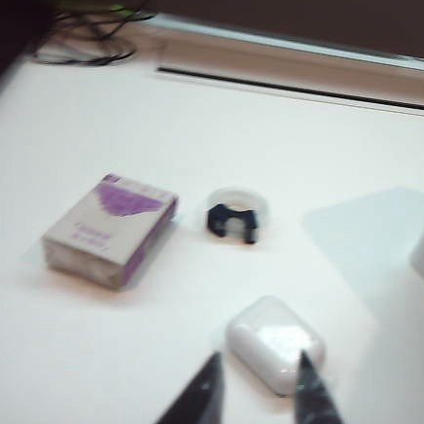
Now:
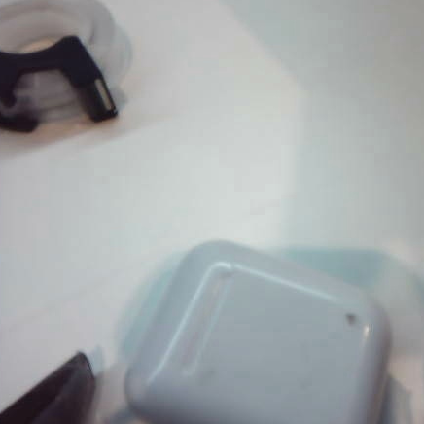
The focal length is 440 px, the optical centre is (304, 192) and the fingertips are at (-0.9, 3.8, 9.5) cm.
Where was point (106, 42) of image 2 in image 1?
[262, 215]
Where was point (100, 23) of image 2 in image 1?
[263, 208]
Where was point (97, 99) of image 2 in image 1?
[250, 235]
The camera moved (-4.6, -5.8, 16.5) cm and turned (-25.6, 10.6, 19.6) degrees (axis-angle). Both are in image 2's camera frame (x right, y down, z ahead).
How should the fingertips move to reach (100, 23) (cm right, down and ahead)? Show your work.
Match in image 1: (263, 208)
Lens distortion: small
Without the rotation = (263, 208) rotated by (25.6, -10.6, -19.6) degrees = (144, 32)
Parallax in x = 144 - 100 = 44 px
Pixels from centre = 144 - 304 = -160 px
Depth = (focal length * move right - pixels from centre * move ahead) / parallax = (440 * (-4.6) - (-160) * 16.5) / 44 = (-2024 - (-2640)) / 44 = 616 / 44 = 14.0 cm
Right of the camera = (x - centre x) * depth / focal length = (100 - 304) * 14.0 / 440 = -6.5 cm
Down from the camera = (y - centre y) * depth / focal length = (23 - 192) * 14.0 / 440 = -5.4 cm
From the fingertips = (right, down, depth) - fingertips = (-6.5, -5.4, 14.0) - (-0.9, 3.8, 9.5) = (-5.6, -9.2, 4.5) cm
Would the fingertips close on that exact spot? no
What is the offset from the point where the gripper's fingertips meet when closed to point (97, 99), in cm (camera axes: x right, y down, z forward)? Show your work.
Match in image 1: (250, 235)
Lens distortion: small
Without the rotation = (250, 235) rotated by (25.6, -10.6, -19.6) degrees = (144, 66)
Parallax in x = 144 - 97 = 47 px
Pixels from centre = 144 - 304 = -160 px
Depth = (focal length * move right - pixels from centre * move ahead) / parallax = (440 * (-4.6) - (-160) * 16.5) / 47 = (-2024 - (-2640)) / 47 = 616 / 47 = 13.1 cm
Right of the camera = (x - centre x) * depth / focal length = (97 - 304) * 13.1 / 440 = -6.2 cm
Down from the camera = (y - centre y) * depth / focal length = (99 - 192) * 13.1 / 440 = -2.8 cm
From the fingertips = (right, down, depth) - fingertips = (-6.2, -2.8, 13.1) - (-0.9, 3.8, 9.5) = (-5.3, -6.6, 3.6) cm
Would the fingertips close on that exact spot? no
